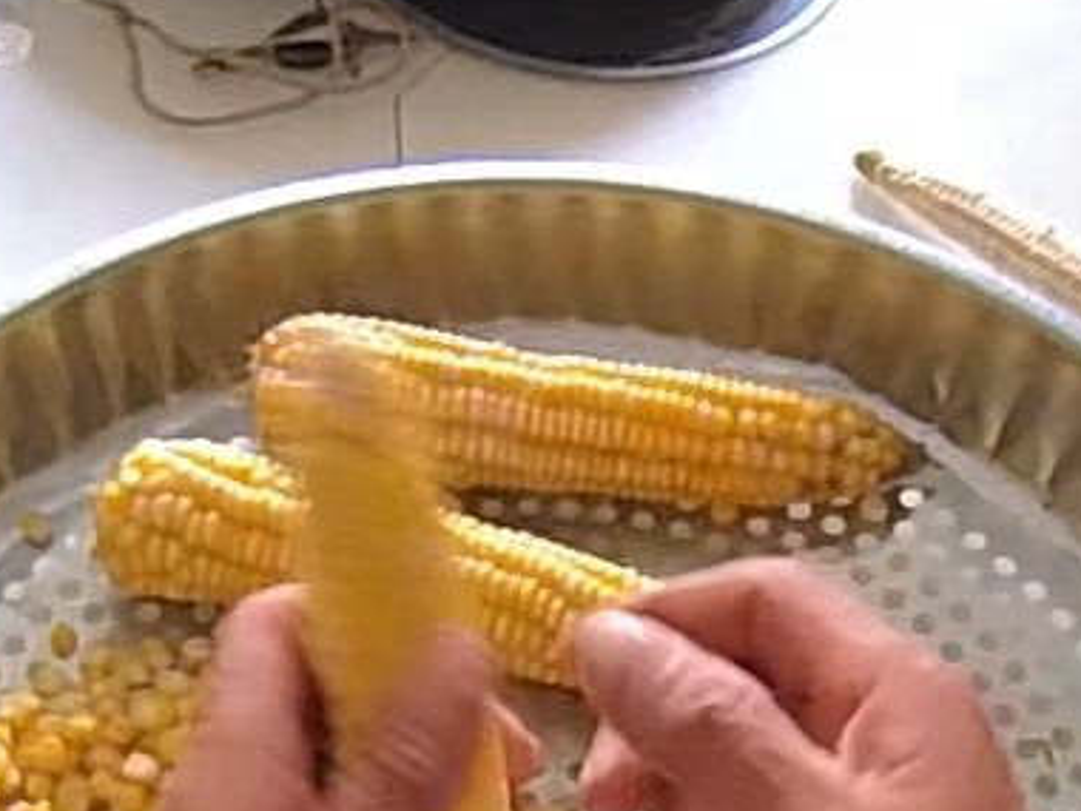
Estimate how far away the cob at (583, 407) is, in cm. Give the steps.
Endpoints: (251, 378), (894, 487)
True size: about 21.8 cm
Size in the image = sqrt((894 - 251)^2 + (487 - 378)^2) = 652 px
Focal length: about 1620 px
Depth = focal length * true size / size in the image = 1620 * 21.8 / 652 = 54.2 cm
